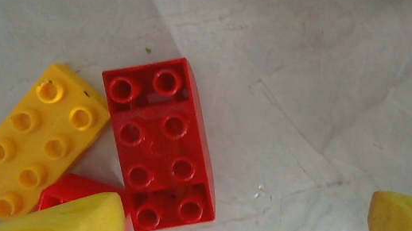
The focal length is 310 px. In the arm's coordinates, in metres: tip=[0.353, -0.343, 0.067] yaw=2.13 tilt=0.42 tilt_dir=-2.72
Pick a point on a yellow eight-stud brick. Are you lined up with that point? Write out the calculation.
Yellow eight-stud brick: at (40, 139)
Going straight down, the gripper lands at: (238, 168)
Gap right in the picture ≈ -0.080 m
Gap up in the picture ≈ 0.016 m
Picture right, in the arm's axes = (cos(yaw), sin(yaw)) = (cos(2.13), sin(2.13)) = (-0.531, 0.848)
Picture up, in the arm's axes = (-sin(yaw), cos(yaw)) = (-0.848, -0.531)
Move = gap right · picture right + gap up · picture up = -0.080 · (-0.531, 0.848) + 0.016 · (-0.848, -0.531) = (0.029, -0.076) m
Target = tip + move = (0.353, -0.343) + (0.029, -0.076) = (0.382, -0.419) m
Distance to move = √(0.029² + (-0.076)²) = 0.081 m
Lined up (within 0.02 m)? 0.081 ≥ 0.02, so no
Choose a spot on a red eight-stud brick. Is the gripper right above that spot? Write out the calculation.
Red eight-stud brick: at (158, 142)
Going straight down, the gripper lands at: (238, 168)
Gap right in the picture ≈ -0.030 m
Gap up in the picture ≈ 0.015 m
Picture right, in the arm's axes = (cos(yaw), sin(yaw)) = (cos(2.13), sin(2.13)) = (-0.531, 0.848)
Picture up, in the arm's axes = (-sin(yaw), cos(yaw)) = (-0.848, -0.531)
Move = gap right · picture right + gap up · picture up = -0.030 · (-0.531, 0.848) + 0.015 · (-0.848, -0.531) = (0.003, -0.033) m
Target = tip + move = (0.353, -0.343) + (0.003, -0.033) = (0.356, -0.376) m
Distance to move = √(0.003² + (-0.033)²) = 0.033 m
Lined up (within 0.02 m)? 0.033 ≥ 0.02, so no
